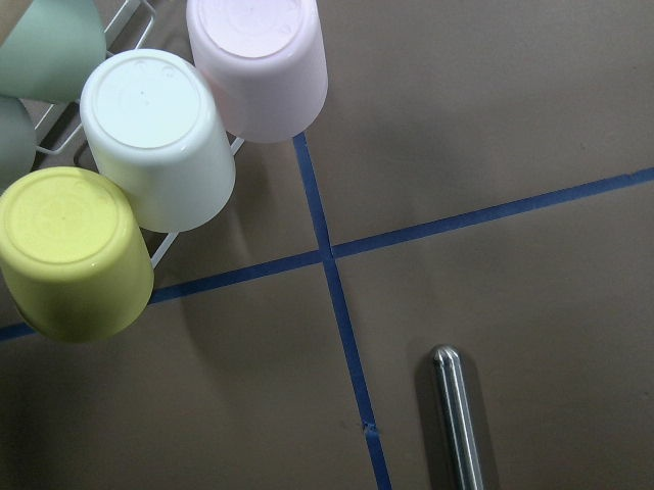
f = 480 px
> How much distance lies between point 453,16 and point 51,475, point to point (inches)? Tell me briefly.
The actual distance between point 453,16 and point 51,475 is close to 18.1 inches.
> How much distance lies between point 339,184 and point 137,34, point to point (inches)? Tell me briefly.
The actual distance between point 339,184 and point 137,34 is close to 7.5 inches.
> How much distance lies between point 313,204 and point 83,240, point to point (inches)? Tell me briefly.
The actual distance between point 313,204 and point 83,240 is close to 7.0 inches.
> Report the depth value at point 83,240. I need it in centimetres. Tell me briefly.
Measured from the camera, point 83,240 is 20.9 centimetres away.
